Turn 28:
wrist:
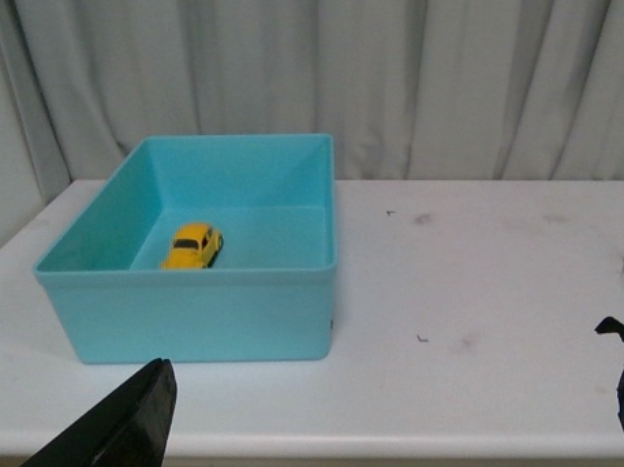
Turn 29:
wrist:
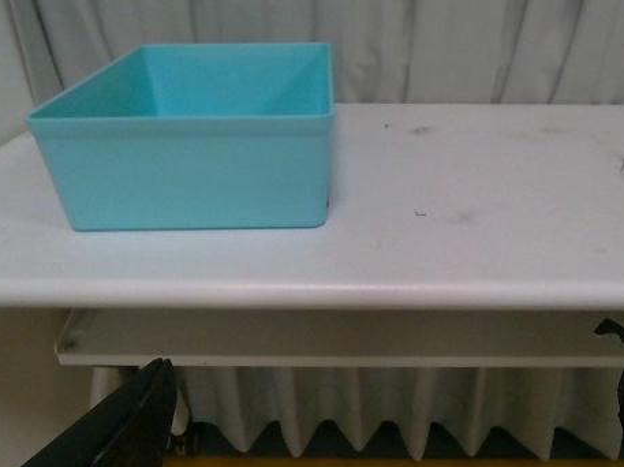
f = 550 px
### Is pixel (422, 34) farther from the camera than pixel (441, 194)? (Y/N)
Y

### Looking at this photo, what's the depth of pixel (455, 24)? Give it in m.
0.68m

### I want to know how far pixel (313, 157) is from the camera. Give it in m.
0.44m

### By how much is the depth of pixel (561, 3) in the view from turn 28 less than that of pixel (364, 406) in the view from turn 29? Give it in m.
0.32m

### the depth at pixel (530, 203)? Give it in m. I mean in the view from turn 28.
0.73m

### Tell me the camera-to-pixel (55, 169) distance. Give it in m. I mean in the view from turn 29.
0.45m

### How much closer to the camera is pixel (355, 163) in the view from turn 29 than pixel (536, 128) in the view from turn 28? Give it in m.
0.09m

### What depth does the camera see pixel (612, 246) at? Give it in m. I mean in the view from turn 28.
0.65m

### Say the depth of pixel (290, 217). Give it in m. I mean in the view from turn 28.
0.70m

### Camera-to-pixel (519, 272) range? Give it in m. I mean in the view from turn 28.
0.60m

